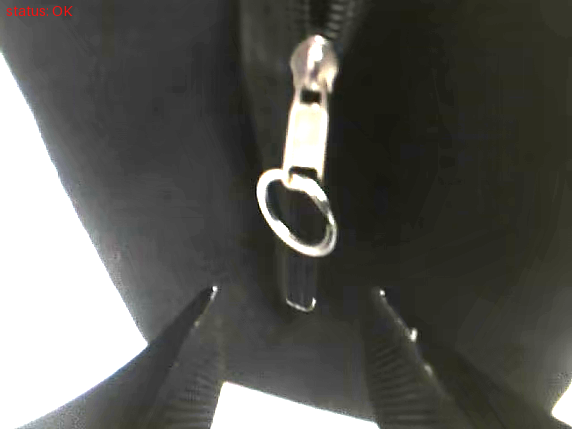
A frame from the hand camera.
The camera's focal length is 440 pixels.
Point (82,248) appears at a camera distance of 232mm.
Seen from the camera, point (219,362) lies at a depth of 109mm.
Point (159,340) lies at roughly 89mm from the camera.
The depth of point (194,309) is 101mm.
